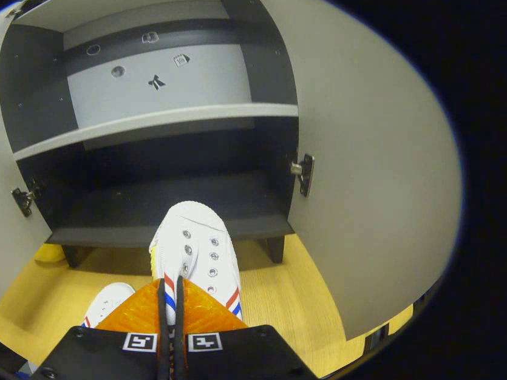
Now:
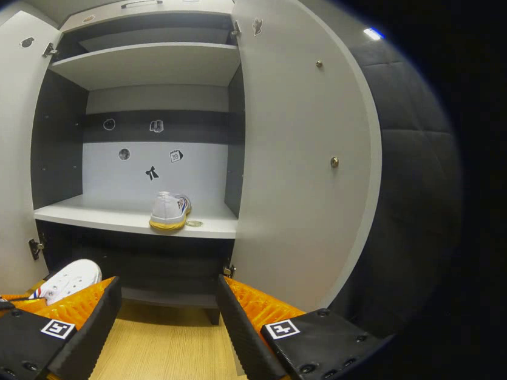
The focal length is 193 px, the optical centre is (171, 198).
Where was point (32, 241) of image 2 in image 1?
[17, 192]
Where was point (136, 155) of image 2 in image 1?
[133, 69]
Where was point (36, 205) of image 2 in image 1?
[15, 146]
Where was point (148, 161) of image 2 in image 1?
[148, 72]
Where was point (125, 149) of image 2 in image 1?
[118, 66]
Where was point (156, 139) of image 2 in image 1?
[153, 49]
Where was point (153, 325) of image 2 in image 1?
hidden
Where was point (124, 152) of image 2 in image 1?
[117, 69]
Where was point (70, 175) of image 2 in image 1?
[58, 110]
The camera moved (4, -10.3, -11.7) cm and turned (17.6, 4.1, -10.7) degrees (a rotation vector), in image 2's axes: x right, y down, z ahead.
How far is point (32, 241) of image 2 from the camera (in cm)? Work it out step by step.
Match in image 1: (17, 192)
Lens distortion: too large to triangulate
Depth by eye ≈ 36.5 cm
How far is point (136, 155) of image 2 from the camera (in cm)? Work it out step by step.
Match in image 1: (133, 69)
Lens distortion: too large to triangulate
Depth by eye ≈ 59.7 cm
